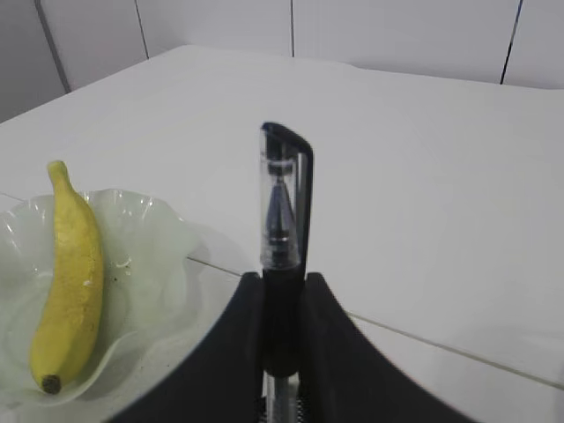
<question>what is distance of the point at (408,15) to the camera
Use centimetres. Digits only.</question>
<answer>77.1</answer>
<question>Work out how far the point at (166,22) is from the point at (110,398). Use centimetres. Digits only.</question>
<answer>95.7</answer>
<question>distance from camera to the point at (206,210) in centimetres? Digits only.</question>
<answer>47.4</answer>
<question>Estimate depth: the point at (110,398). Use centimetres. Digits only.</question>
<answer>29.3</answer>
